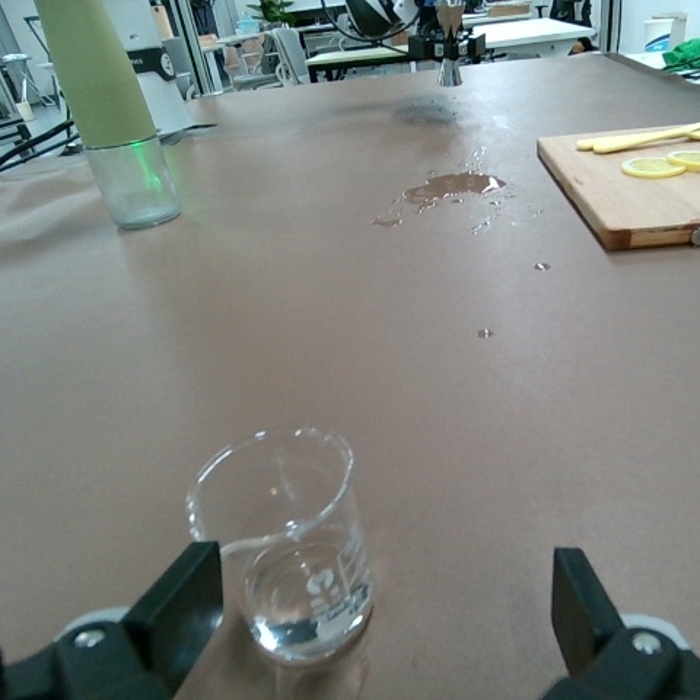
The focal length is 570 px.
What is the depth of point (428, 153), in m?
0.748
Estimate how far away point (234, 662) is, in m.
0.177
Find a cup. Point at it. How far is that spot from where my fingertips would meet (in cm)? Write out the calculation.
Where the fingertips would meet: pixel (392, 557), depth ≈ 16.4 cm
Cup: pixel (271, 496), depth ≈ 20.3 cm
Ahead = object depth - fingertip depth = 20.3 - 16.4 = 3.9 cm
Right of the fingertips ≈ -4.6 cm
Down from the fingertips ≈ -0.8 cm
Straight-line distance = √(ahead² + right² + down²) = √(3.9² + (-4.6)² + (-0.8)²) = 6.1 cm
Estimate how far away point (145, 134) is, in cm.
56.7
